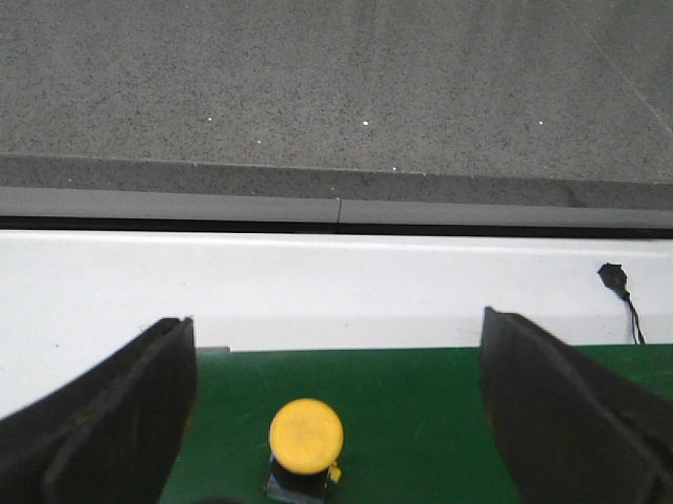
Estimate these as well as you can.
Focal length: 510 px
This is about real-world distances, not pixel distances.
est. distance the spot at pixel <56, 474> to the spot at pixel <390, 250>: 500 mm.
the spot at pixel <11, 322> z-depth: 450 mm.
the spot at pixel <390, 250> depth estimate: 554 mm.
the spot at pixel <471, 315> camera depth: 505 mm.
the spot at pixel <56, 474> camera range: 63 mm.
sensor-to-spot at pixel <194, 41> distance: 629 mm.
